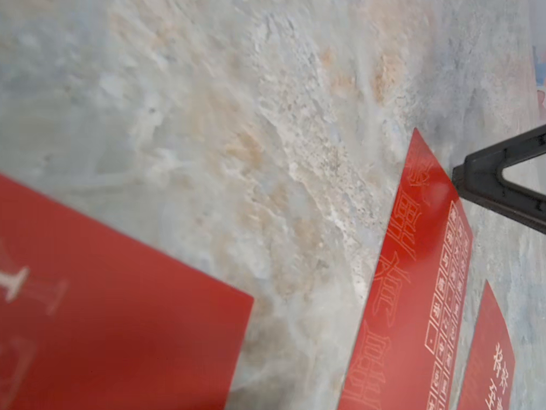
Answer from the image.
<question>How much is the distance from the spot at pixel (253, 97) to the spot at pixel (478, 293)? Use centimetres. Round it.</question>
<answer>Around 19 cm.</answer>
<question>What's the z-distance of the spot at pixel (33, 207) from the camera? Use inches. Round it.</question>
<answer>3 in, roughly.</answer>
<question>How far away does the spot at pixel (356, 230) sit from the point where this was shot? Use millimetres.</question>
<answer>That's 131 mm.</answer>
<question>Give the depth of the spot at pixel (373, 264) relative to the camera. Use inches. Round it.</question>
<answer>Depth: 5 in.</answer>
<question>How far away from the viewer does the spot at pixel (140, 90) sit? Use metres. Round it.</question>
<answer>Looks like 0.08 m.</answer>
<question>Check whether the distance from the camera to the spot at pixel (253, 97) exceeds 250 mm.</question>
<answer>No.</answer>
